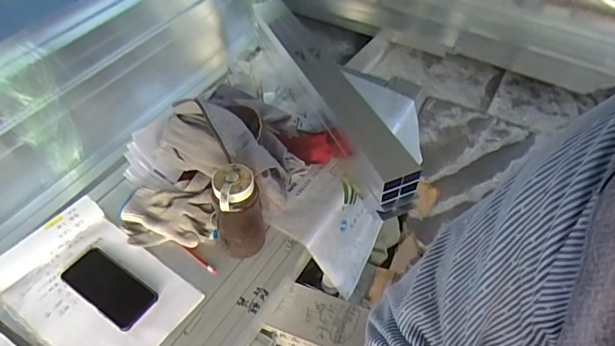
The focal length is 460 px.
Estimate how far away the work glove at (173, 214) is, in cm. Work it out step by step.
Edges: (120, 216), (214, 217)
Physical size parallel to the image plane ≈ 17.5 cm
Size in pixels = √((214 - 120)² + (217 - 216)²) = 94 px
Depth = focal length · physical size / size in pixels = 460 · 17.5 / 94 = 85.6 cm
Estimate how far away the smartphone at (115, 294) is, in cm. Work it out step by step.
Edges: (76, 260), (142, 315)
Physical size parallel to the image plane ≈ 14.6 cm
Size in pixels = √((142 - 76)² + (315 - 260)²) = 86 px
Depth = focal length · physical size / size in pixels = 460 · 14.6 / 86 = 78.1 cm
